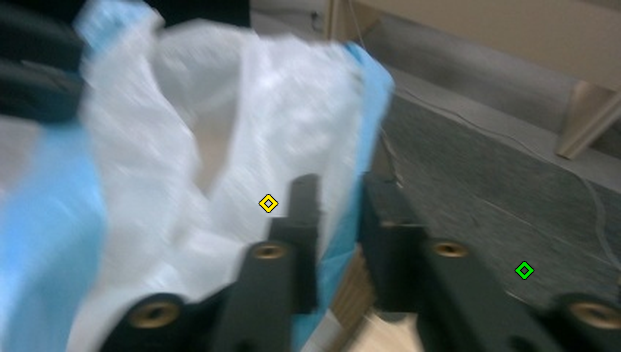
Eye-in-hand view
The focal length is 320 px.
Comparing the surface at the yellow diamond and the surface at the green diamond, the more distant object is the surface at the green diamond.
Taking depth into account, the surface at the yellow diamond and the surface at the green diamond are 46.8in apart.
